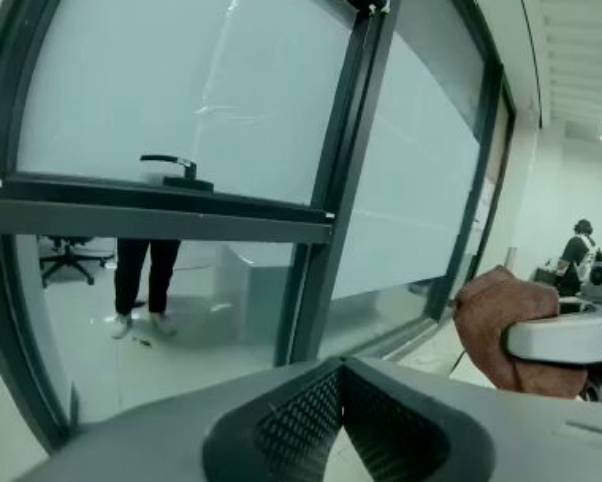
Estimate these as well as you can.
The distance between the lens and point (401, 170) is 95 centimeters.
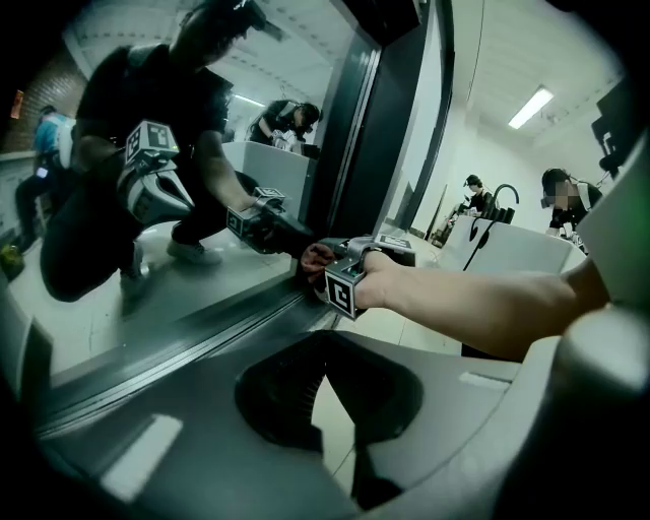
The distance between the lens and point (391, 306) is 17 centimeters.
